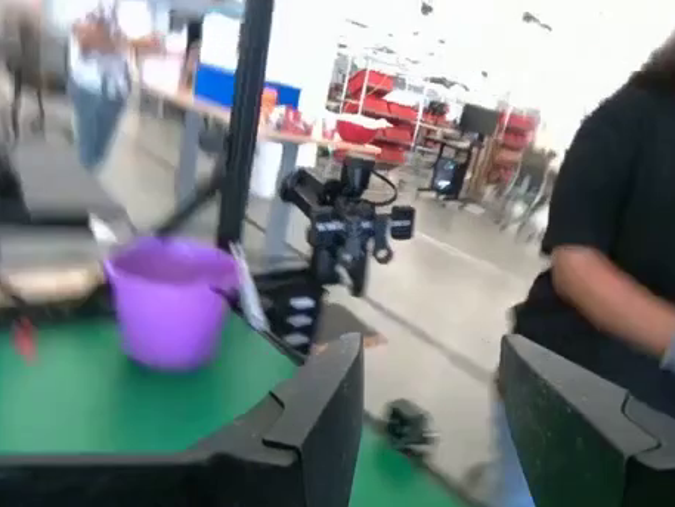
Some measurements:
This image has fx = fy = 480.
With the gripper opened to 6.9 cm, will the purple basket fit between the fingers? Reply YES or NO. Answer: NO.
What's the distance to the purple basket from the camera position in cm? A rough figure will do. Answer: Approximately 56 cm.
